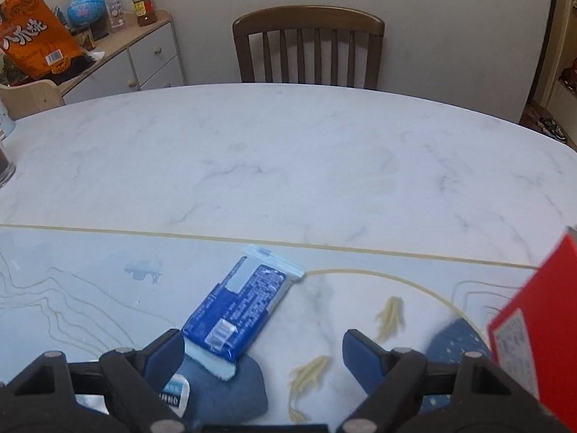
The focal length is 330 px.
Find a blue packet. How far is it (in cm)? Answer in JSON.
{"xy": [222, 327], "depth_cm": 20.5}
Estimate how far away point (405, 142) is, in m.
0.334
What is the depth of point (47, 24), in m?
0.400
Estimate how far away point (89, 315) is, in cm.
23.3
